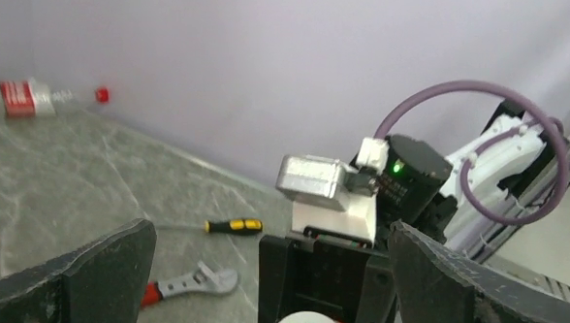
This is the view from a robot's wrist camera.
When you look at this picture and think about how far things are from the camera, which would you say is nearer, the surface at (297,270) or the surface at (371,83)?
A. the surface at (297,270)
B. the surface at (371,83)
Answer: A
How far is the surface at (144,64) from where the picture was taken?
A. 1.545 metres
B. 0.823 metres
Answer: B
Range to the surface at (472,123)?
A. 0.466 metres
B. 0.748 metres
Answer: B
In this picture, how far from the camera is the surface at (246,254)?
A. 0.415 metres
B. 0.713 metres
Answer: B
